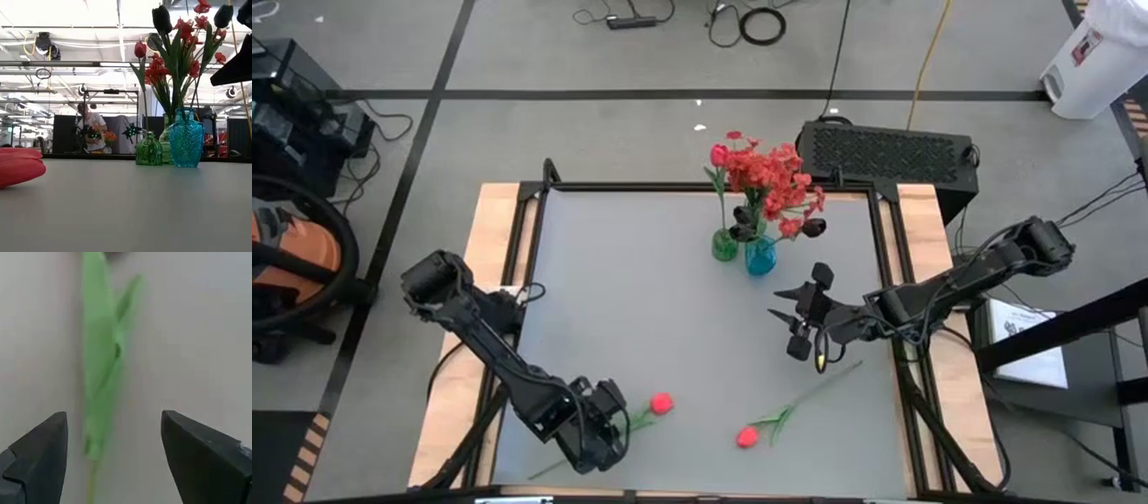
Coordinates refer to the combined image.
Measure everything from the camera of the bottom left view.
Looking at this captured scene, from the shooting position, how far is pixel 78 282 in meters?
0.151

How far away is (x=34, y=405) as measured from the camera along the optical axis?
0.486 feet

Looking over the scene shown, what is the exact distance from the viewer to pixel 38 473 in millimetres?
65

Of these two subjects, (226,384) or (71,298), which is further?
(226,384)

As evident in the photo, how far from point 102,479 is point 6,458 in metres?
0.111

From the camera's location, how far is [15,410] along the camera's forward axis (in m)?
0.145

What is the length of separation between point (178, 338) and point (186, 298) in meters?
0.024

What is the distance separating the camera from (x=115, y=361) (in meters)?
0.152

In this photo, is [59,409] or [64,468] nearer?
[64,468]

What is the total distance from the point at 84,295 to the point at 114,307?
0.016 m

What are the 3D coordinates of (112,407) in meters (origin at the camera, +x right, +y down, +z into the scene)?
(-0.008, 0.017, 0.163)

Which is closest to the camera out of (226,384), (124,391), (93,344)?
(93,344)

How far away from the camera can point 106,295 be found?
142mm

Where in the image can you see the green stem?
[100, 383]

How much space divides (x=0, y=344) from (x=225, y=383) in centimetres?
14.0

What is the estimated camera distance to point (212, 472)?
0.071 meters

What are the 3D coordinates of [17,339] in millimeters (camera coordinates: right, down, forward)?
(-58, -20, 142)

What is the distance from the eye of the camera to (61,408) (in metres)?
0.154
